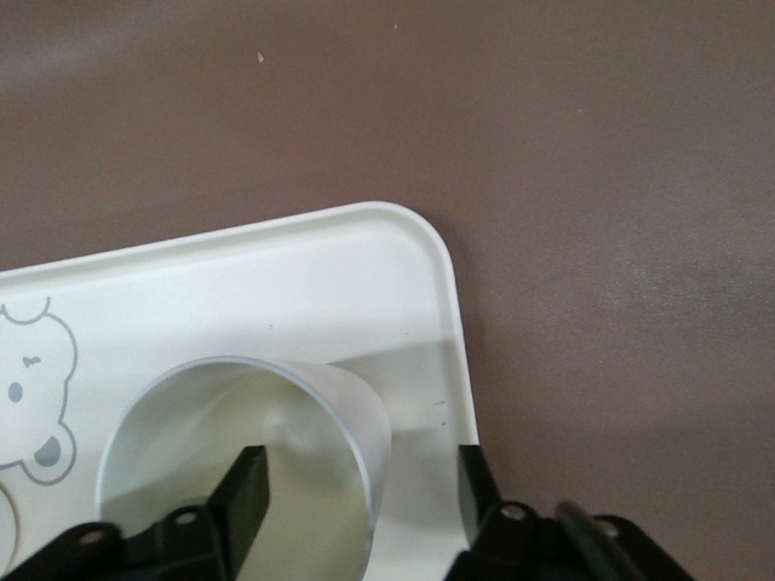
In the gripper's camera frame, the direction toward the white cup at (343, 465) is down.
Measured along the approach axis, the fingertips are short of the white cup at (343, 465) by 27 mm.
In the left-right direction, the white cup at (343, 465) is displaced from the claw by 8 mm left.
